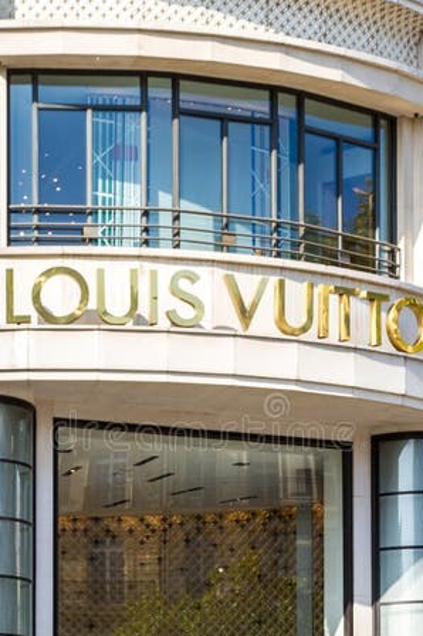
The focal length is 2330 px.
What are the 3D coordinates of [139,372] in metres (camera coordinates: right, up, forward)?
(-0.79, -0.61, 25.86)

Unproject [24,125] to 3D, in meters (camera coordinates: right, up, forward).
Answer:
(-2.17, 2.23, 27.23)

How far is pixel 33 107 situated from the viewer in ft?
89.6

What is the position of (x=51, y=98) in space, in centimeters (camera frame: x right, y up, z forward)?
(-186, 256, 2737)

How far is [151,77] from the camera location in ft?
90.4

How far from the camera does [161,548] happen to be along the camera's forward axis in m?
27.9

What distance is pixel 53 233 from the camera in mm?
27100

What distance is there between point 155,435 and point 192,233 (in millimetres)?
2541

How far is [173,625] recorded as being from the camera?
27833 millimetres

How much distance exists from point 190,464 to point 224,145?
388 cm

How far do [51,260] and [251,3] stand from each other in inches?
160

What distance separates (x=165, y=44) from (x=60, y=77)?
1.32 m

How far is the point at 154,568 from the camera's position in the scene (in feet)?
91.3

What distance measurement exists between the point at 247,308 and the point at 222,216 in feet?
4.82

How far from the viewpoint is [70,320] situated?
2595 cm

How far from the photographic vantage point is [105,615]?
89.4ft

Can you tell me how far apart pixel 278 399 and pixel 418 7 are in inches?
224

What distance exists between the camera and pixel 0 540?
25914 mm
